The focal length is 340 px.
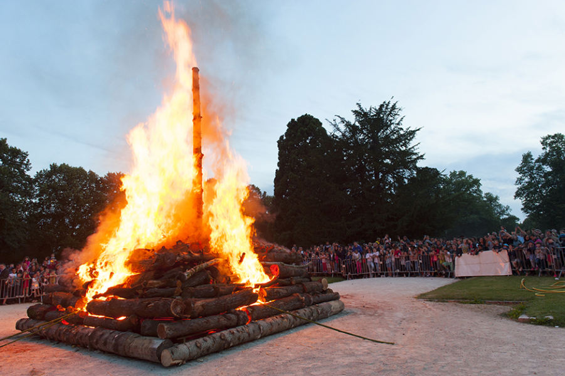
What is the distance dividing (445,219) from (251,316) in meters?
25.5

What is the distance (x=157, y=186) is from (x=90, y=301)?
3.55 meters

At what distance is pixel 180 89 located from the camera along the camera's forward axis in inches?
413

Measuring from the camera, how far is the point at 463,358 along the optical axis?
5.29 meters

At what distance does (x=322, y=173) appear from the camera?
104 feet

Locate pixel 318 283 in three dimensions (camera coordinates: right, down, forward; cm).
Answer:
(108, 283, 998)

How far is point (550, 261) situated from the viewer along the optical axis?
13430mm

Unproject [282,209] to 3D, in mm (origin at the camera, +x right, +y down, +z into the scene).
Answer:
(0, 2384, 37219)

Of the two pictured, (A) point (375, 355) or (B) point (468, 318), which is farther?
(B) point (468, 318)

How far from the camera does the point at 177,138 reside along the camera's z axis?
10352mm

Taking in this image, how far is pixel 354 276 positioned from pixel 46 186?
33.5m

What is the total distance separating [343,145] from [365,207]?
621 cm

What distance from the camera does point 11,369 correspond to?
5.57 metres

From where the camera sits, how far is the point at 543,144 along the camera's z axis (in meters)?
45.9

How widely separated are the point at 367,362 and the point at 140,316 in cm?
417

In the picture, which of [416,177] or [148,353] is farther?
[416,177]

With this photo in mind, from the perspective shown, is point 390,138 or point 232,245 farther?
point 390,138

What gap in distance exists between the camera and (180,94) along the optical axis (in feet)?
34.4

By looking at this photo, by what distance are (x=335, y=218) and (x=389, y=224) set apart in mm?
5192

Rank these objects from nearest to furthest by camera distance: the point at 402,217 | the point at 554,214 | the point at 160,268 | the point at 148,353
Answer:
the point at 148,353, the point at 160,268, the point at 402,217, the point at 554,214

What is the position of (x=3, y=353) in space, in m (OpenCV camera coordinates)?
(-5.50, 3.27, 6.65)

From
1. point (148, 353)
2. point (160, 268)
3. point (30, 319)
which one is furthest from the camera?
point (30, 319)

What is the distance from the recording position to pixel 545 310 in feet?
25.3
